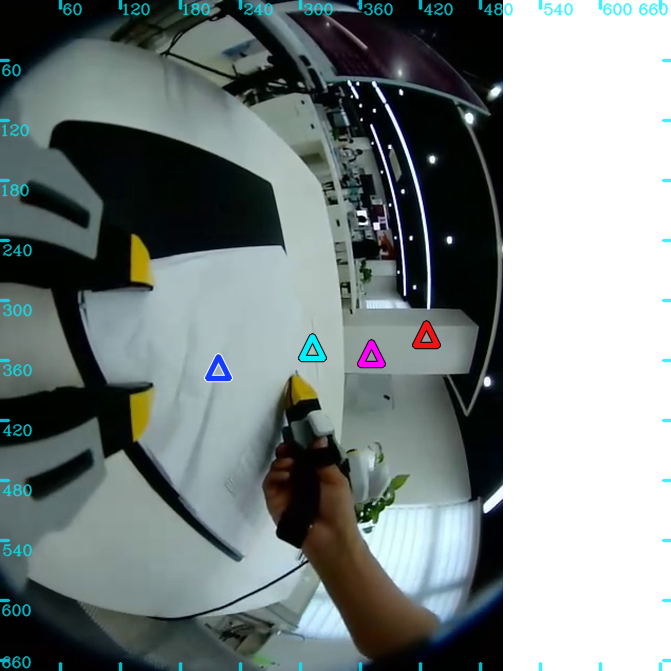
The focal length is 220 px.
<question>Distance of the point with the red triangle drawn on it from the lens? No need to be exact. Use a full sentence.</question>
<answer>Looking through the camera, the point with the red triangle drawn on it is about 2.2 m away.</answer>
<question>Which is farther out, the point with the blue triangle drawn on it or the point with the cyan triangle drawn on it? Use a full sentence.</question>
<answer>Between the point with the blue triangle drawn on it and the point with the cyan triangle drawn on it, the one lying at greater depth is the point with the cyan triangle drawn on it.</answer>
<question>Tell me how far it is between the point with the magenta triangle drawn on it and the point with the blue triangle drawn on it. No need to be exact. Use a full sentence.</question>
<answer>The point with the magenta triangle drawn on it and the point with the blue triangle drawn on it sit about 2.9 m from each other.</answer>
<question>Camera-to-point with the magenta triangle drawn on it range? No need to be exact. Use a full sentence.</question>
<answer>The point with the magenta triangle drawn on it is at a depth of 2.6 m.</answer>
